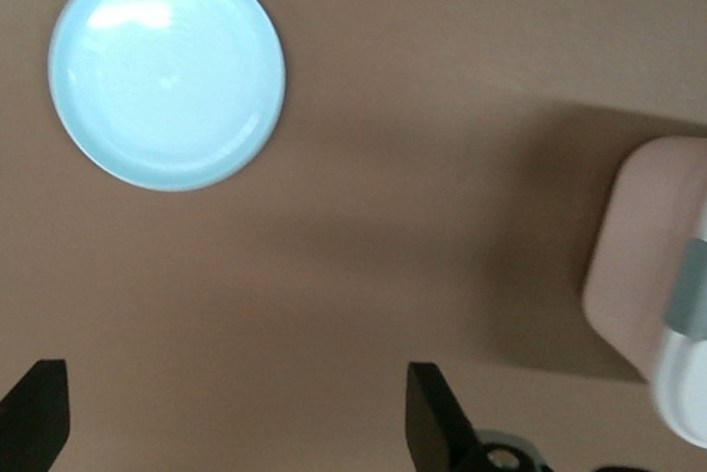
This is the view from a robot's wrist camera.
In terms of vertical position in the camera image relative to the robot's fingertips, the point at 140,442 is further down.
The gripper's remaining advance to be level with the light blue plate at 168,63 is 31.5 centimeters.
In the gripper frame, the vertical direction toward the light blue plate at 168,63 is up.
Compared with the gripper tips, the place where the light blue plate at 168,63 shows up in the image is higher.
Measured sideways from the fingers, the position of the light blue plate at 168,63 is 7.5 centimeters left.
